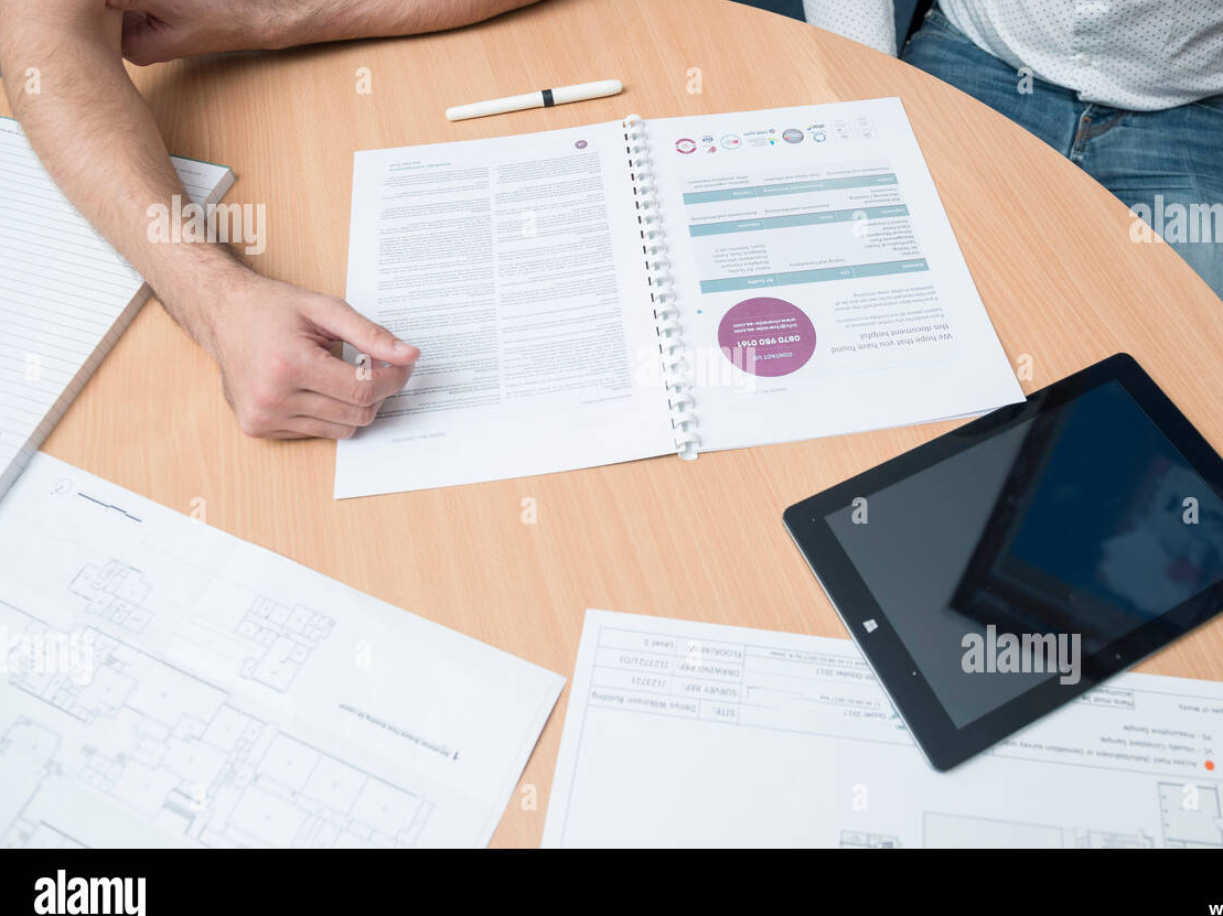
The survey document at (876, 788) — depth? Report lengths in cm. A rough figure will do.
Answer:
Seen from the camera, the survey document at (876, 788) lies at a depth of 55 centimeters.
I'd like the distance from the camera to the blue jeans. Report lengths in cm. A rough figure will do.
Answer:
The photo places the blue jeans at a depth of 100 centimeters.
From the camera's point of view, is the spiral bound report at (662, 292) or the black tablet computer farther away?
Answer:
Between the black tablet computer and the spiral bound report at (662, 292), the more distant from the lens is the spiral bound report.
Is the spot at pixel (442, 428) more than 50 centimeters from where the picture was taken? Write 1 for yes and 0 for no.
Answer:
1
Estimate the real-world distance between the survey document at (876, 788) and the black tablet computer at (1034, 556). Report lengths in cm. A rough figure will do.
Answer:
The distance of the survey document at (876, 788) from the black tablet computer at (1034, 556) is about 17 centimeters.
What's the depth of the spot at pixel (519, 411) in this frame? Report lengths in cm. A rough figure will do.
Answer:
In this image, the depth of the spot at pixel (519, 411) is roughly 67 centimeters.
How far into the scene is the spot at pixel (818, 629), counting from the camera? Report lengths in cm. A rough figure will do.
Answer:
The spot at pixel (818, 629) appears at a camera distance of 60 centimeters.
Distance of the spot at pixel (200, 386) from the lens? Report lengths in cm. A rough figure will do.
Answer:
From the viewpoint of this photo, the spot at pixel (200, 386) is 69 centimeters away.
